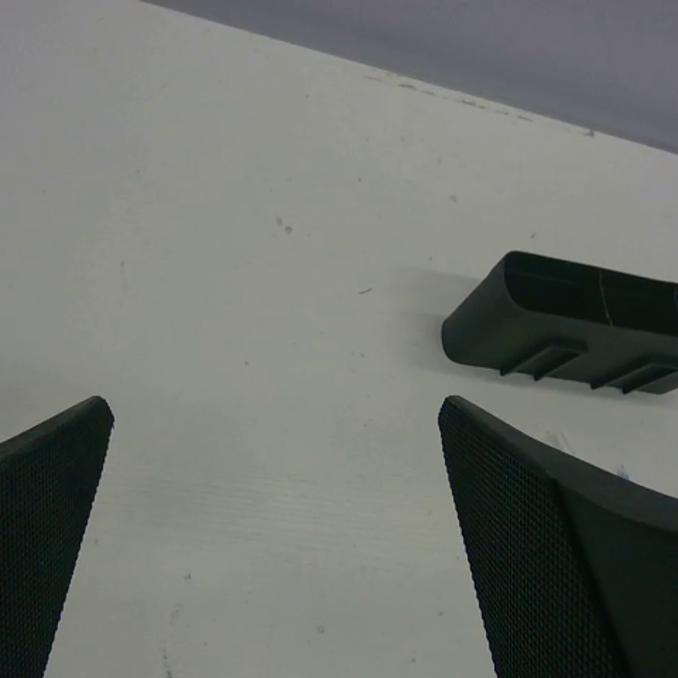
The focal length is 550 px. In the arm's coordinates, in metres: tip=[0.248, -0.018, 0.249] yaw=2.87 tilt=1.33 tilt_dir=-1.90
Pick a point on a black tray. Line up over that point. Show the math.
Black tray: at (545, 317)
Where the gripper would land: (196, 548)
Offset right in the image ~ 0.221 m
Offset up in the image ~ 0.145 m
Image right, in the arm's axes = (cos(yaw), sin(yaw)) = (cos(2.87), sin(2.87)) = (-0.963, 0.268)
Image up, in the arm's axes = (-sin(yaw), cos(yaw)) = (-0.268, -0.963)
Move = offset right * image right + offset up * image up = 0.221 * (-0.963, 0.268) + 0.145 * (-0.268, -0.963) = (-0.252, -0.080) m
Goal = tip + move = (0.248, -0.018) + (-0.252, -0.080) = (-0.004, -0.098) m
Length of the move = sqrt((-0.252)**2 + (-0.080)**2) = 0.264 m
Lined up before moving (within 0.02 m)? 0.264 >= 0.02, so no
